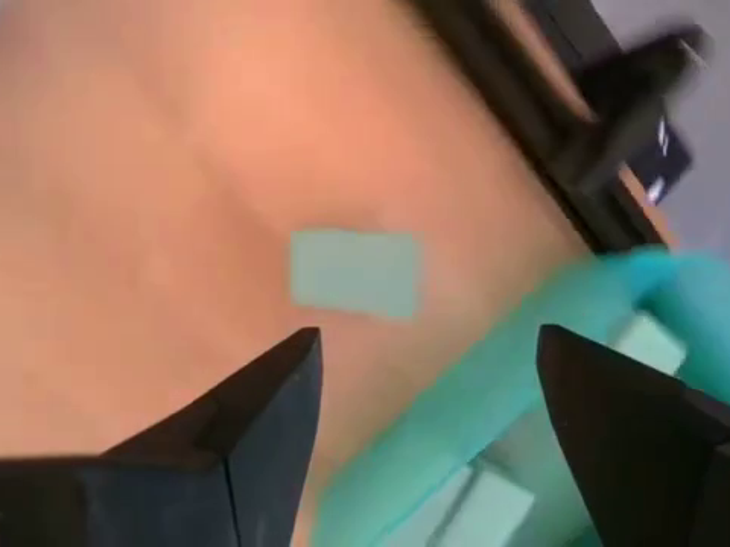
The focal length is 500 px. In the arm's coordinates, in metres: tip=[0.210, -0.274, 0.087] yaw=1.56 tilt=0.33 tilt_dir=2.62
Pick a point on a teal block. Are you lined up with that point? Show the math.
Teal block: at (355, 271)
Going straight down, the gripper lands at: (372, 304)
Offset right in the image ≈ -0.007 m
Offset up in the image ≈ 0.013 m
Image right, in the arm's axes = (cos(yaw), sin(yaw)) = (cos(1.56), sin(1.56)) = (0.011, 1.000)
Image up, in the arm's axes = (-sin(yaw), cos(yaw)) = (-1.000, 0.011)
Move = offset right · image right + offset up · image up = -0.007 · (0.011, 1.000) + 0.013 · (-1.000, 0.011) = (-0.013, -0.007) m
Goal = tip + move = (0.210, -0.274) + (-0.013, -0.007) = (0.197, -0.281) m
Distance to move = √((-0.013)² + (-0.007)²) = 0.015 m
Lined up (within 0.02 m)? 0.015 < 0.02, so yes
